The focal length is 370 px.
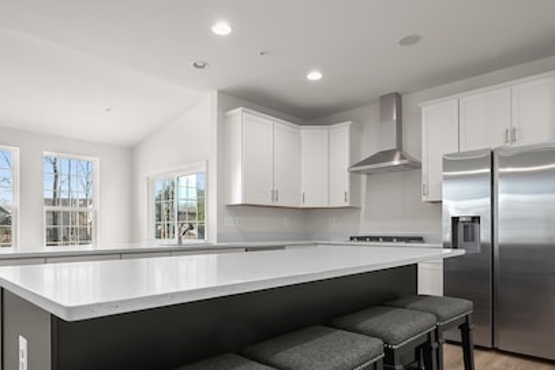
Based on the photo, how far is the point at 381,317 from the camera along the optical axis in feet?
5.82

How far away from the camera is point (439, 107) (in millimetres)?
4078

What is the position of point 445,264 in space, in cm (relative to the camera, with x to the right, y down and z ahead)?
(155, 76, 356)

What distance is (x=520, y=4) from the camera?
118 inches

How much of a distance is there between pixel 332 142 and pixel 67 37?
317cm

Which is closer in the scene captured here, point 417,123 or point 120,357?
point 120,357

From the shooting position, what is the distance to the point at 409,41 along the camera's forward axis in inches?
138

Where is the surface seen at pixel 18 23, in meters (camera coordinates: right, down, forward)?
(-2.11, -1.29, 3.03)

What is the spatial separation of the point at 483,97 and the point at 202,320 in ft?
11.8

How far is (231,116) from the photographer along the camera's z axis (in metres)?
4.51

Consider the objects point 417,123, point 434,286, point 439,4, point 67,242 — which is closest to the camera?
point 439,4

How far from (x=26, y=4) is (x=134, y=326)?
283 centimetres

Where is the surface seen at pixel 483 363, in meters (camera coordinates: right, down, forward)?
(1.62, 1.43, 2.96)

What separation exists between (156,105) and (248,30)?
2.31 metres

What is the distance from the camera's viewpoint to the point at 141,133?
233 inches

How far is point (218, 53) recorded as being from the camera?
3.67 metres

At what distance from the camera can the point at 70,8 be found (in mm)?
2860

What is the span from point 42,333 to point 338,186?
425 cm

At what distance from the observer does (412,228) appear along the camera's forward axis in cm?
455

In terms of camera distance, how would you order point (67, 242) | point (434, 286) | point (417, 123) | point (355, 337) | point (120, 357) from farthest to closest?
1. point (67, 242)
2. point (417, 123)
3. point (434, 286)
4. point (355, 337)
5. point (120, 357)

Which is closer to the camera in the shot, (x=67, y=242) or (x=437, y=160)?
(x=437, y=160)

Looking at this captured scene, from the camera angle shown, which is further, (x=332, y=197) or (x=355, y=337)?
(x=332, y=197)

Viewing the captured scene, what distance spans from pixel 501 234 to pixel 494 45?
1654 mm
